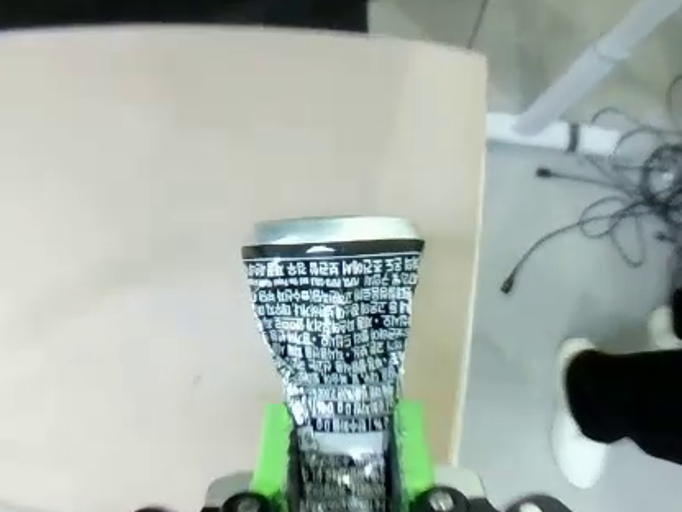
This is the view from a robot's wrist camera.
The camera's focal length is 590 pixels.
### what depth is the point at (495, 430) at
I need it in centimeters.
Approximately 113.9 cm.

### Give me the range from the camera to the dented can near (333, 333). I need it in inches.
Approximately 5.1 in.

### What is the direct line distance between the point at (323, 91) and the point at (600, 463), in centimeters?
Somewhere around 109.7 cm.

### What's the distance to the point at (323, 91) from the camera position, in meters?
Looks like 0.285 m.

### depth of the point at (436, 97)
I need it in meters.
Somewhere near 0.286 m.

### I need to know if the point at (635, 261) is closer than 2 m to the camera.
Yes

